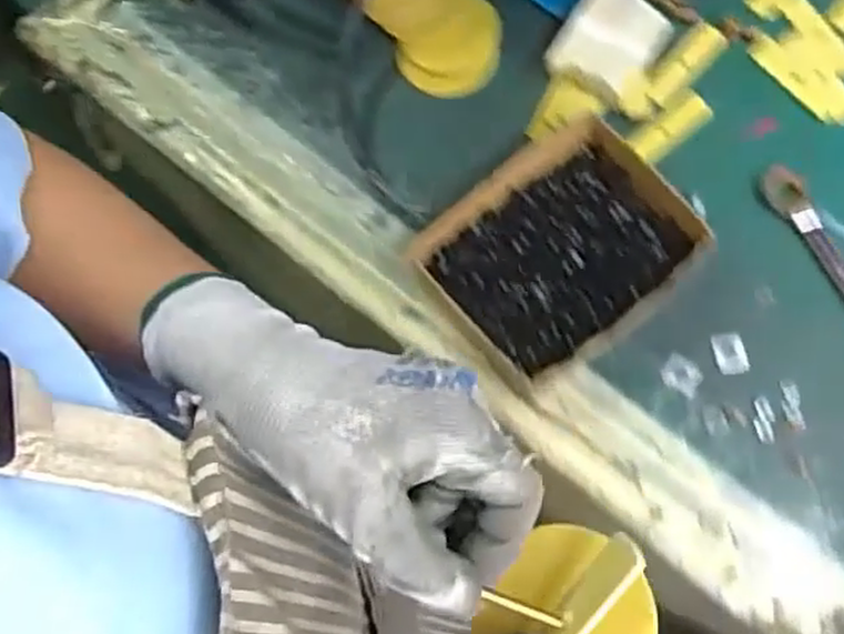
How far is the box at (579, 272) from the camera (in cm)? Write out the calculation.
Endpoints: (464, 332), (659, 172)
Real span ≈ 17.7 cm
Span in pixels = √((659 − 464)² + (332 − 172)²) = 252 px
Focal length ≈ 830 px
Distance from the camera = focal length × real span / span in pixels = 830 × 17.7 / 252 = 58.3 cm
